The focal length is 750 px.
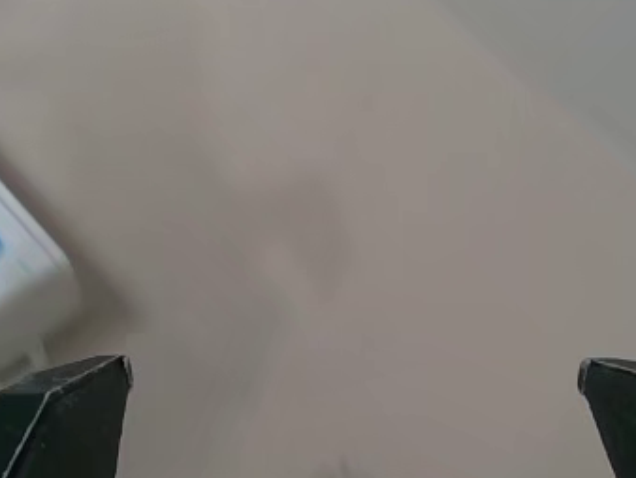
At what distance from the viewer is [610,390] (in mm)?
97

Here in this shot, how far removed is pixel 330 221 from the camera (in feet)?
0.870

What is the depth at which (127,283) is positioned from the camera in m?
0.237

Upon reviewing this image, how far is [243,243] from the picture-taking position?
0.253 metres

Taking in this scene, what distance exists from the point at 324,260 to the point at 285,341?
3.5 cm

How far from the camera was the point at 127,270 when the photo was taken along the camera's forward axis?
0.239 m

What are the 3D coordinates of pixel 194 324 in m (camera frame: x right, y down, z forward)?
(-0.039, 0.027, 0.232)

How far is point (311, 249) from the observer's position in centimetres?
25.7

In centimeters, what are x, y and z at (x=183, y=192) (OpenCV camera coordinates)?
(-4.7, -1.6, 26.0)

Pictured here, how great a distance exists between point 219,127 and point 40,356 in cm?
10.9

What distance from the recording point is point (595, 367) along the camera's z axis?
10.2 centimetres

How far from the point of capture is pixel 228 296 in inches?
9.47

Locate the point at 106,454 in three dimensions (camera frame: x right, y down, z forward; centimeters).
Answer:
(-2.6, 2.7, 9.0)

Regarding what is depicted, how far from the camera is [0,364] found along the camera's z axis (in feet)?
0.685
